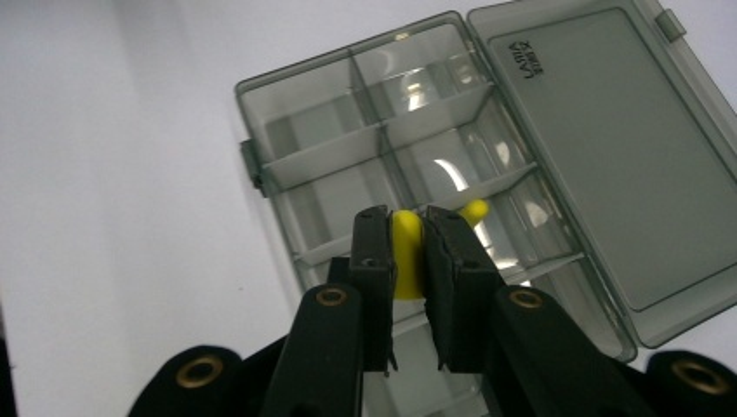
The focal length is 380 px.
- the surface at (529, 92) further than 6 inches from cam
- yes
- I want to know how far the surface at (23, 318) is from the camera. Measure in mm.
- 214 millimeters
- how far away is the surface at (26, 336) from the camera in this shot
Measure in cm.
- 21 centimeters
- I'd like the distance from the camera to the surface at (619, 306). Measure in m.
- 0.17 meters
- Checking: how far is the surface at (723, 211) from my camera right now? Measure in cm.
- 21 centimeters
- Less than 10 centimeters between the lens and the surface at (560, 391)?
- yes
